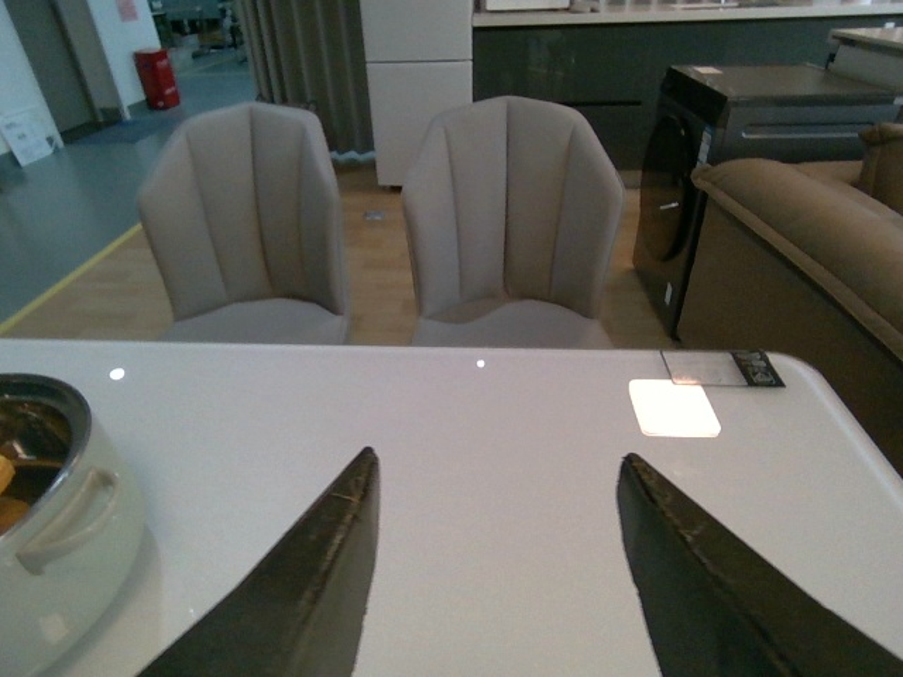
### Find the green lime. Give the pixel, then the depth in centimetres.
I can't tell, because I don't see any green lime.

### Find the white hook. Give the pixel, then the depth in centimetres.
There isn't a white hook in this view.

